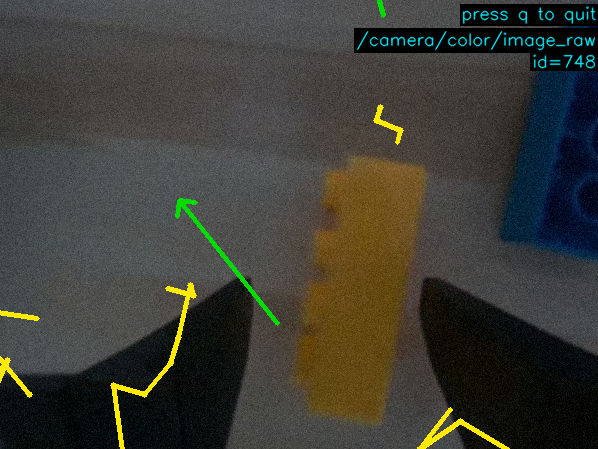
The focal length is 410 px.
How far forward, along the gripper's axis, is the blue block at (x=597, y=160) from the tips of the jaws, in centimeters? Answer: Roughly 1.3 cm.
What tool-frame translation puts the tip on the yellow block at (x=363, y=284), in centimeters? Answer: Right 0.6 cm, up 0.5 cm, back 0.3 cm.
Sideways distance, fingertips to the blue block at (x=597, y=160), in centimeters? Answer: Right 7.1 cm.
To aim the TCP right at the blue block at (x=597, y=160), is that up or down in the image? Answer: Up.
